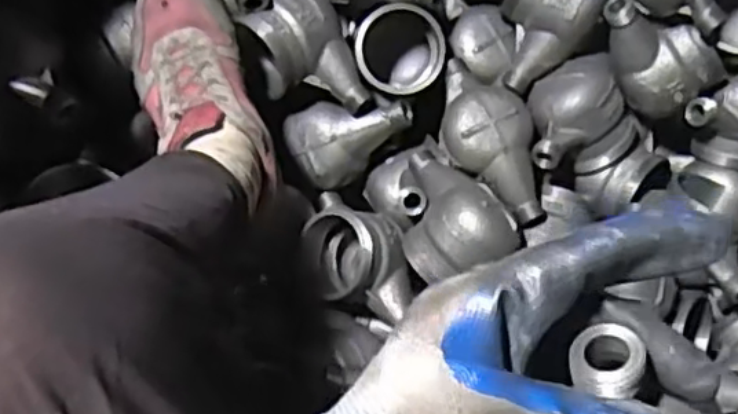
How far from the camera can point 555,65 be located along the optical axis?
2.431 ft

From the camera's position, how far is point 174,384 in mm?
308

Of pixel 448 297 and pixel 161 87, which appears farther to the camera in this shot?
pixel 161 87

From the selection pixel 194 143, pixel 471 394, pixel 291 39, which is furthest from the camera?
pixel 291 39

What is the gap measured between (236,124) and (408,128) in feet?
0.590

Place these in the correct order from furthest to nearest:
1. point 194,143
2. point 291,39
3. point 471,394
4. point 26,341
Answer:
point 291,39, point 194,143, point 26,341, point 471,394

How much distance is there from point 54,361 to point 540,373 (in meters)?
0.165

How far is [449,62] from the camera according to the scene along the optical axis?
749 millimetres

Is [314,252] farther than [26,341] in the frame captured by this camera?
Yes

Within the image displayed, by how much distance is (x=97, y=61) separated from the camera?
0.708 m

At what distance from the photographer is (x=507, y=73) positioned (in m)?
0.755

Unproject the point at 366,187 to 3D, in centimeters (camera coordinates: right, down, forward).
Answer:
(-0.1, -1.8, 78.9)

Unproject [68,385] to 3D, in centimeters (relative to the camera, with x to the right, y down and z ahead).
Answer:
(-10.1, 6.1, 28.8)

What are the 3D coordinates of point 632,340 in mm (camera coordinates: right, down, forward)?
(89, 45, 273)

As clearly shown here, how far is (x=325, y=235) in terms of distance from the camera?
0.751 meters

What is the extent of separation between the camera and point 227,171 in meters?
0.588

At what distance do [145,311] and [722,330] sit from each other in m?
0.590

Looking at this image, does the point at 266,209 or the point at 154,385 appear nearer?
the point at 154,385

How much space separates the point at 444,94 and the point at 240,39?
18.4 cm

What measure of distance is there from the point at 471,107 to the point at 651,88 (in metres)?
0.158

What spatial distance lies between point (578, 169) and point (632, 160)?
0.049 m

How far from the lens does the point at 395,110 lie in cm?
74.4

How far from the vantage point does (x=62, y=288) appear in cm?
29.8
